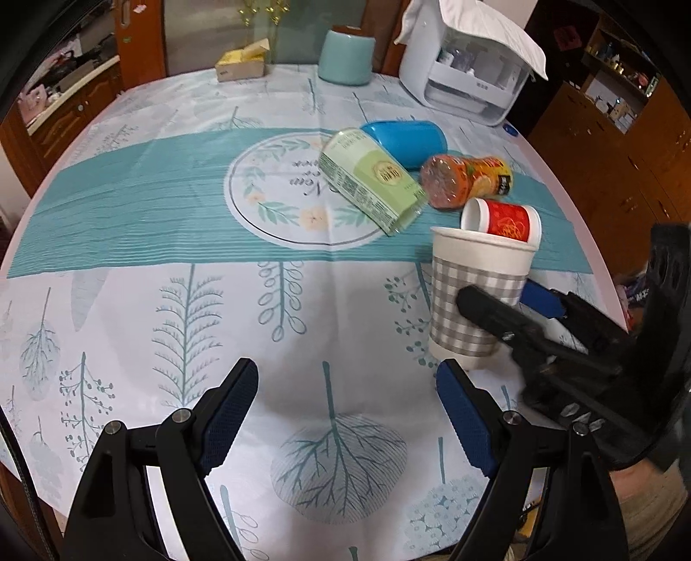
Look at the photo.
Please estimate how far point (157, 115) lies from point (261, 473). (in centimeters) Answer in JSON.
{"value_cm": 55.0}
How much further from the lens than point (261, 473) is point (157, 115)? (in centimeters) Answer in JSON.
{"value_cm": 15.9}
So how far away from us is point (341, 362) in this picture? (in centimeters) Answer in JSON.
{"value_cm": 19.6}
